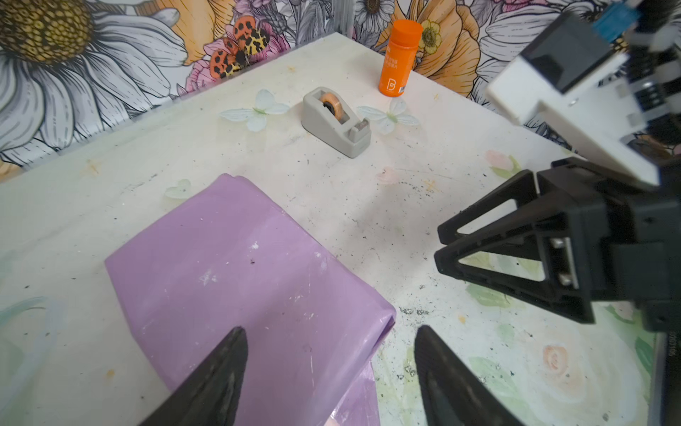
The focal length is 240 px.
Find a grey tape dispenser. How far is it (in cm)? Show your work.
Location: (333, 121)
Opposite edges: (302, 99), (370, 142)
Size in the image = sqrt((370 - 302)**2 + (142 - 99)**2) = 80 px
Actual size ~ 12.4 cm
Distance from the camera = focal length * actual size / size in the image = 240 * 12.4 / 80 = 37.2 cm
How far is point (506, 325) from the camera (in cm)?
26.2
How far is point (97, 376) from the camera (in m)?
0.216
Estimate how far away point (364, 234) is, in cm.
31.2
